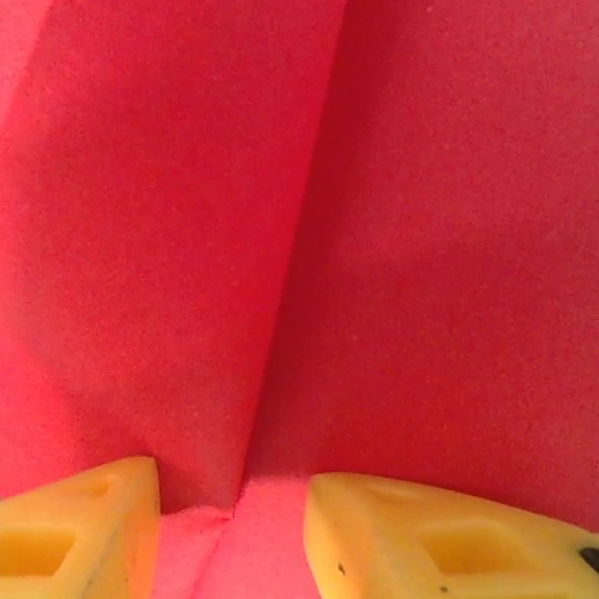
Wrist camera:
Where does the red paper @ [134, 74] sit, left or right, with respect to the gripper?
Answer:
left
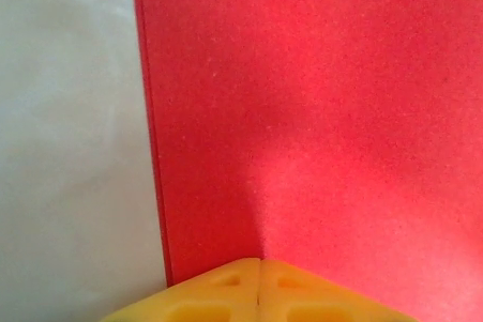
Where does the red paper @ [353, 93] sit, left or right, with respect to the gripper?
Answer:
right
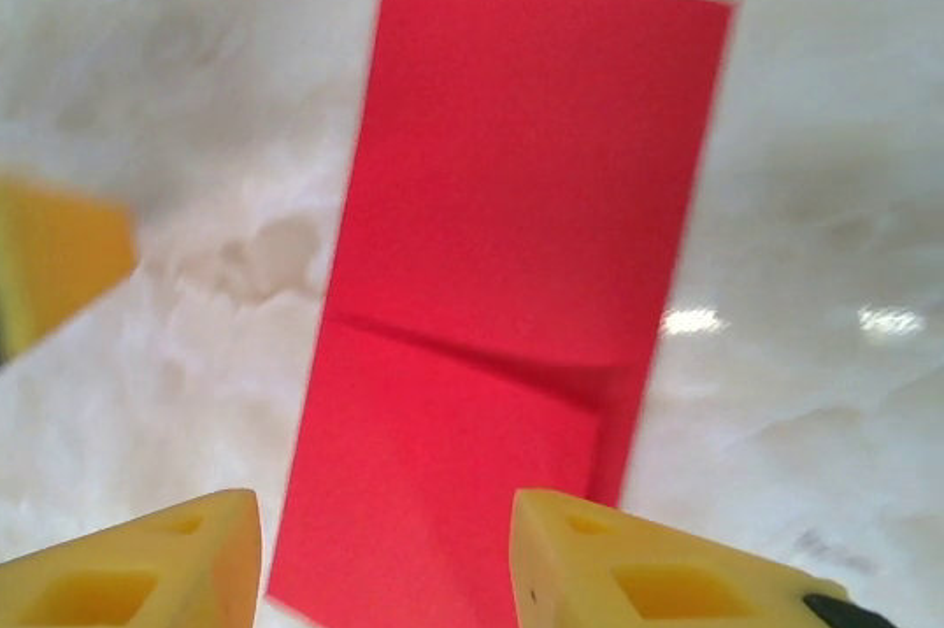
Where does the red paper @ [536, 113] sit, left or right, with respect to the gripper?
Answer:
right
